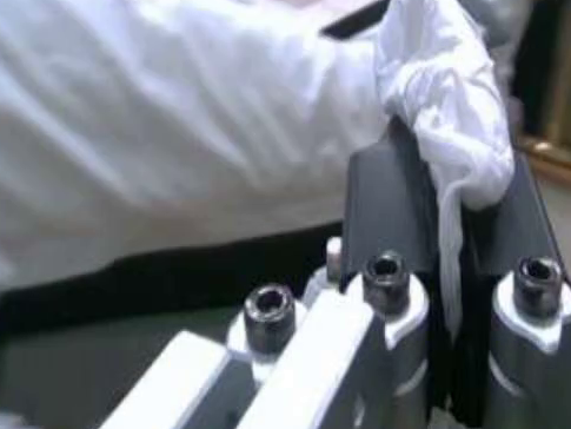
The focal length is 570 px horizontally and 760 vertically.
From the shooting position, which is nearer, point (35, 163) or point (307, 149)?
point (35, 163)

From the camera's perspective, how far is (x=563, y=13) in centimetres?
135.3

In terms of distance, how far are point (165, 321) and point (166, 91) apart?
10.09 inches

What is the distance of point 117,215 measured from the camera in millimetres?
751

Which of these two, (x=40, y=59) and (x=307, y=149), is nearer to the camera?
(x=40, y=59)

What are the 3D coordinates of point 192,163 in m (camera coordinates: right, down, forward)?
(-0.119, -0.052, 0.786)

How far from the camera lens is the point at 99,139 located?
2.305ft

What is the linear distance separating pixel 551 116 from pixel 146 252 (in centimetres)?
93.8

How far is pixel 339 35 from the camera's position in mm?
1092

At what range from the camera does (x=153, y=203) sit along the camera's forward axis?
0.773 m

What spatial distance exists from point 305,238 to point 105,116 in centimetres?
39.5

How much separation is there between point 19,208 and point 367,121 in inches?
21.65

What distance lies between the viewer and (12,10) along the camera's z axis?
2.032 ft

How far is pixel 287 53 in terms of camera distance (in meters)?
0.890

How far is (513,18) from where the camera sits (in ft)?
4.467

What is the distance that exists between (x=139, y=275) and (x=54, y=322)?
0.107 meters

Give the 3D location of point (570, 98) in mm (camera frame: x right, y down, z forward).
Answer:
(738, -221, 1379)

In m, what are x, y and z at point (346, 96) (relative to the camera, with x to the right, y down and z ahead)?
(0.106, -0.152, 0.971)

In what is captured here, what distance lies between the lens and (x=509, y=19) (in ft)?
4.462

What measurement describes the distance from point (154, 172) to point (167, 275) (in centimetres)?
13.5
